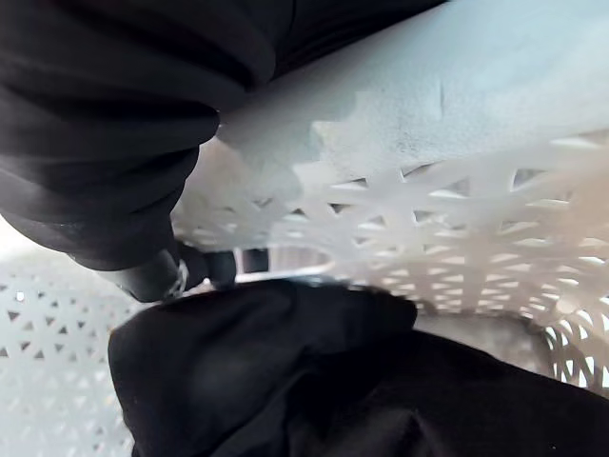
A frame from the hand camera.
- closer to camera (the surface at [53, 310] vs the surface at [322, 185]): surface at [322, 185]
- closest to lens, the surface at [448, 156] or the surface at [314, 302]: surface at [448, 156]
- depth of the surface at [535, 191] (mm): 79
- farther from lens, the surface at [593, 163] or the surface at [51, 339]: surface at [51, 339]
